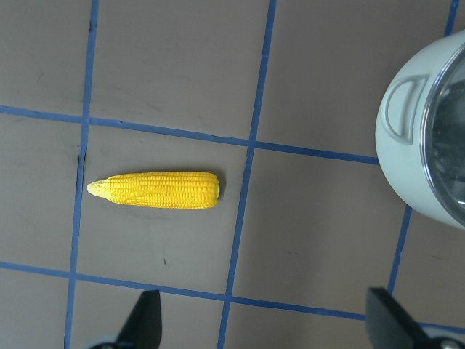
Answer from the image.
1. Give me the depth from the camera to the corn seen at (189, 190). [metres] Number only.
0.446
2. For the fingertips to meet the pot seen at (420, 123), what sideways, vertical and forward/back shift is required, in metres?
right by 0.178, up by 0.091, forward by 0.193
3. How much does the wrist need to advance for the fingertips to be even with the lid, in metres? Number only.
0.283
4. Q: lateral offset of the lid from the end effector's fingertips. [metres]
right by 0.256
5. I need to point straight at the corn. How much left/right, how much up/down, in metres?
left by 0.072, up by 0.007
